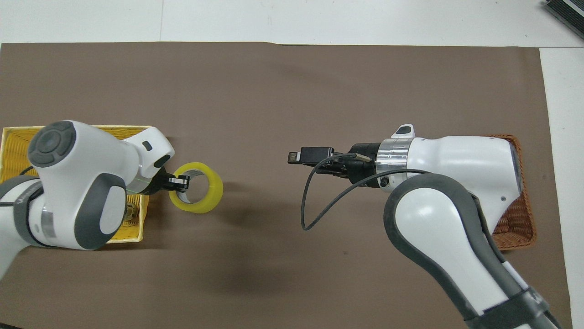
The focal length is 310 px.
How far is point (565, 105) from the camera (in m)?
0.913
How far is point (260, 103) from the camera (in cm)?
90.5
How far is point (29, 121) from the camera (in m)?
0.892
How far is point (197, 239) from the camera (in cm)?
85.0
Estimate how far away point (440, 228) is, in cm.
32.6
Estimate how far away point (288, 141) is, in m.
0.893
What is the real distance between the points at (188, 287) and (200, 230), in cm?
15.0
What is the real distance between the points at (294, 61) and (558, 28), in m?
0.810
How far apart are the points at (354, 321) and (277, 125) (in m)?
0.567
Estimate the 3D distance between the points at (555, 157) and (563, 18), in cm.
42.6
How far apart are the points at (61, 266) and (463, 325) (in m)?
1.074
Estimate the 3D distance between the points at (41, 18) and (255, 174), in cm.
80.7
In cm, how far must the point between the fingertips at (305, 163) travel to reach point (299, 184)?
26.7
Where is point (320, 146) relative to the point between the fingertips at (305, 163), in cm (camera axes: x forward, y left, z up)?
26.8, -5.7, 5.0
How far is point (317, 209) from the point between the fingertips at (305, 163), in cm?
28.1
